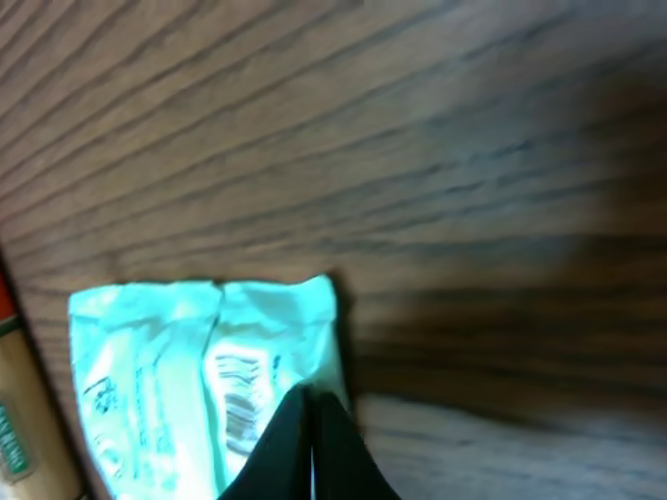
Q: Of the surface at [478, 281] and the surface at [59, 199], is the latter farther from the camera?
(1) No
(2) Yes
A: 2
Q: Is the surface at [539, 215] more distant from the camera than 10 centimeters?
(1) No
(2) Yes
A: 1
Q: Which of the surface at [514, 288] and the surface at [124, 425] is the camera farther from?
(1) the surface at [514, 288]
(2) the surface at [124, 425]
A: 2
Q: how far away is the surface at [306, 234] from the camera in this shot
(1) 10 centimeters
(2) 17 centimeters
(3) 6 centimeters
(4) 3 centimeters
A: 1
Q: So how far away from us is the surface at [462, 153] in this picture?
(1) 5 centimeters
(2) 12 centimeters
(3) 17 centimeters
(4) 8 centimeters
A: 4
